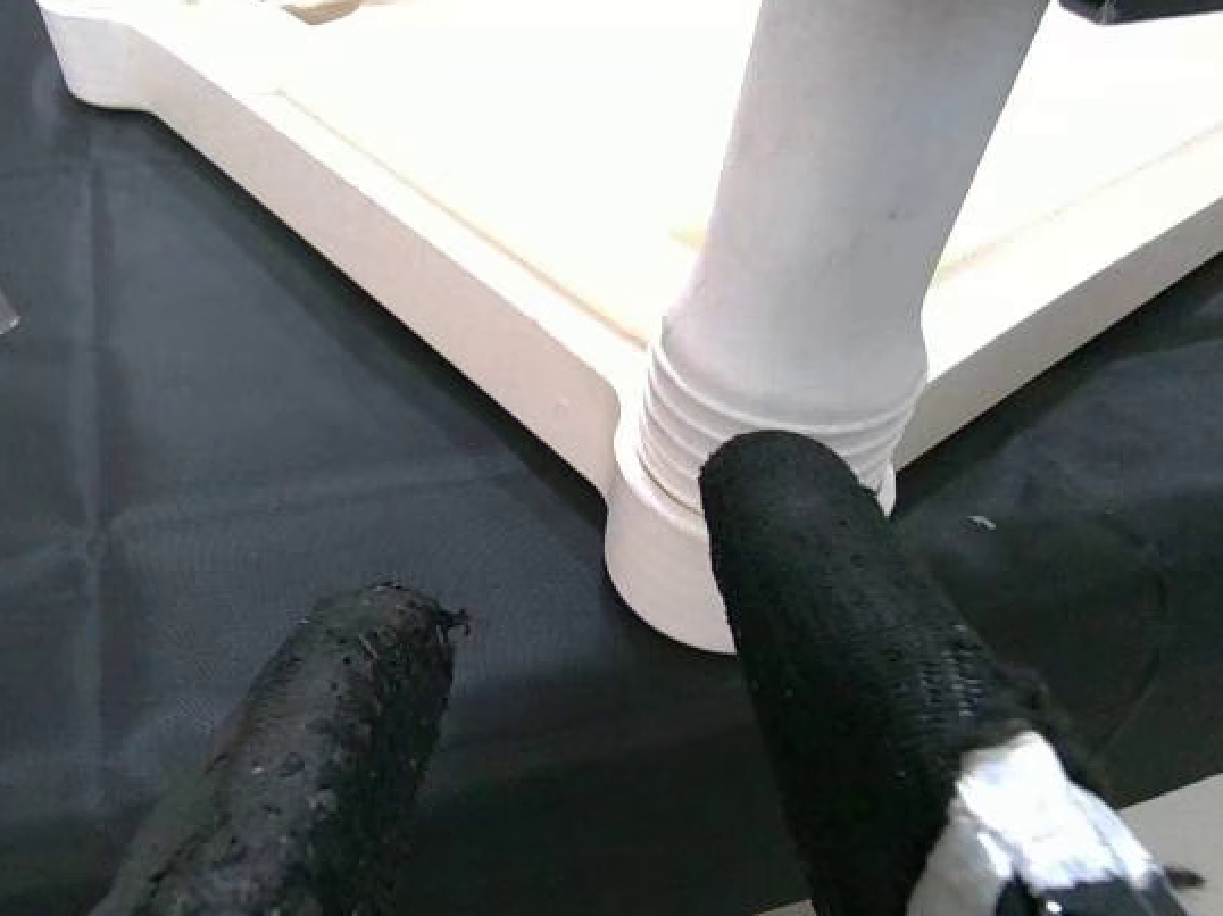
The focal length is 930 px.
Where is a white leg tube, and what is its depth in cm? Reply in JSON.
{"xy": [874, 92], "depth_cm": 11.2}
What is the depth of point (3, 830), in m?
0.168
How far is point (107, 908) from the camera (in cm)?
6.0
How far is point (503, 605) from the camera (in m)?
0.205
